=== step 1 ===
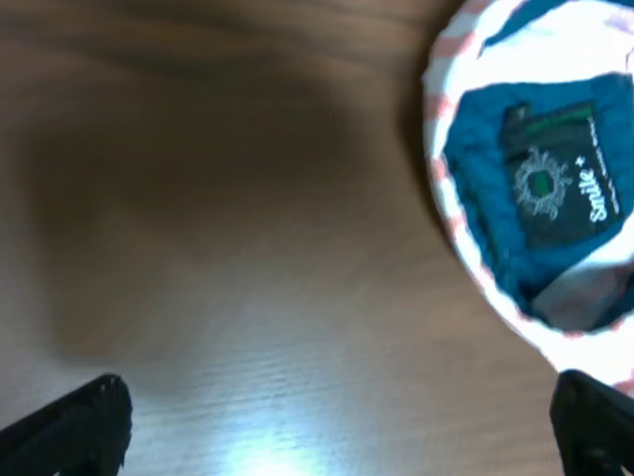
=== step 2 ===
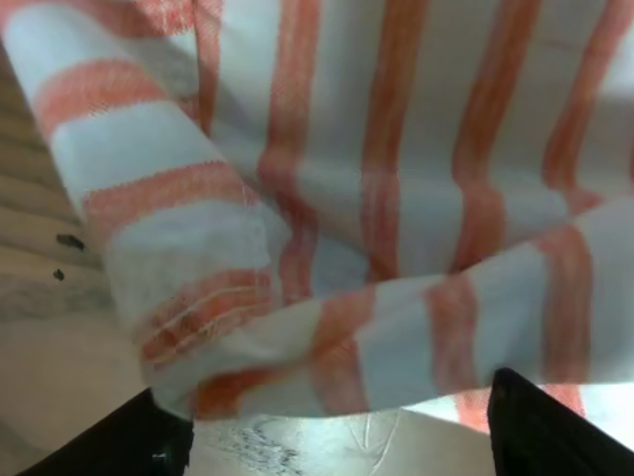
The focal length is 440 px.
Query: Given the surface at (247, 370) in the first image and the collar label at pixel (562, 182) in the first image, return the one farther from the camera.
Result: the collar label at pixel (562, 182) in the first image
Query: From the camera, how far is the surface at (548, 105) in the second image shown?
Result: 9.6 cm
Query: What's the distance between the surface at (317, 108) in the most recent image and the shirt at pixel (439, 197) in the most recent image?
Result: 3.3 cm
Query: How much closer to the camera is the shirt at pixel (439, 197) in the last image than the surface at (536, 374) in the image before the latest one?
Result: 10.0 cm
